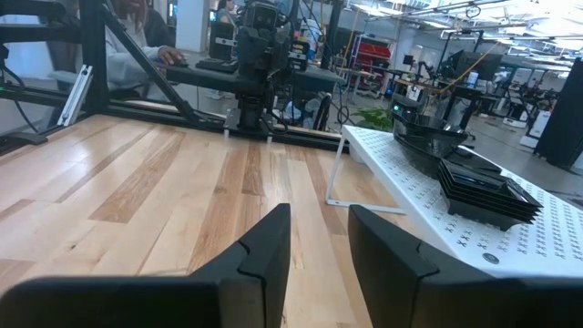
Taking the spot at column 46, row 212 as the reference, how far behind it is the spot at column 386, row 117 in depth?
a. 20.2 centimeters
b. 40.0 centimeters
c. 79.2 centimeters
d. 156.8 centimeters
b
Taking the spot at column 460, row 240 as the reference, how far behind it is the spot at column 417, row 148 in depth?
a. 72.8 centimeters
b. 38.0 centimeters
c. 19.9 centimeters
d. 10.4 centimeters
d
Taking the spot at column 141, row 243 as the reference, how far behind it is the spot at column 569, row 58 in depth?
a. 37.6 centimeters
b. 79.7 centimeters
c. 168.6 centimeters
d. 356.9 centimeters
d
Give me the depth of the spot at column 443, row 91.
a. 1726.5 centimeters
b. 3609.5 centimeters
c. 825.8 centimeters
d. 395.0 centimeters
d
